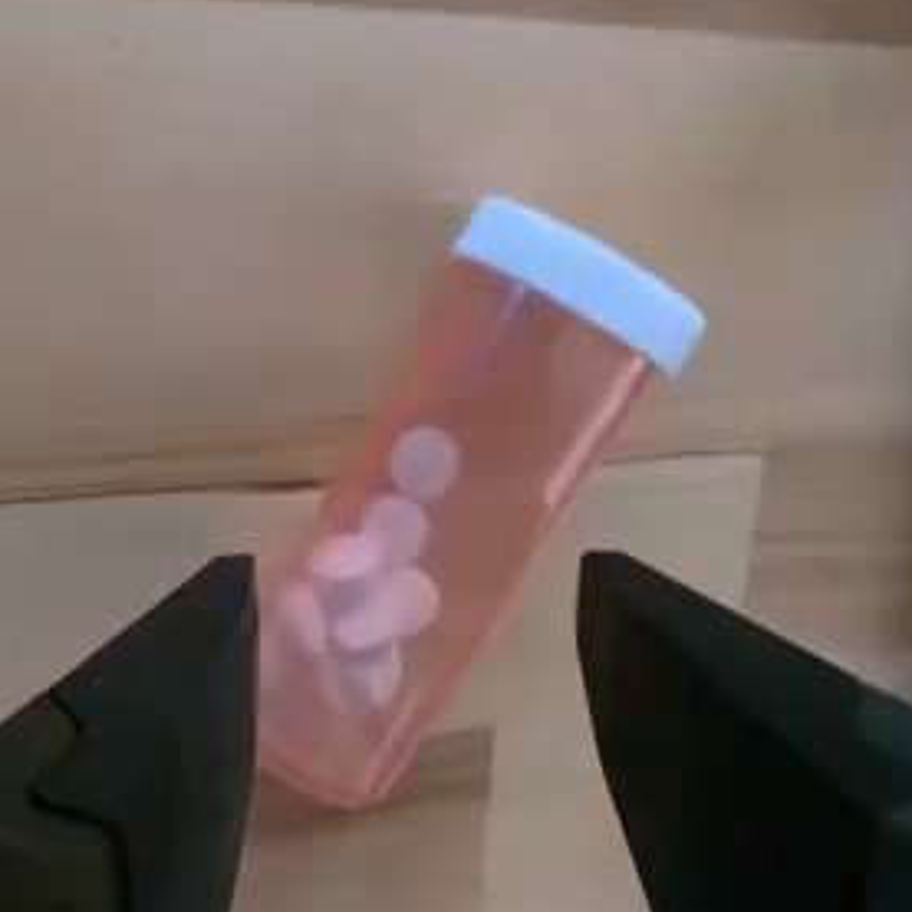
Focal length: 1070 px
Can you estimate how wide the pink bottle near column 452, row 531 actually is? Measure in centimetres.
2.5 centimetres

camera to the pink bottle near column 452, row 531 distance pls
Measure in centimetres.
12.2 centimetres

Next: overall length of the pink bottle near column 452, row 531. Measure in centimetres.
7.2 centimetres

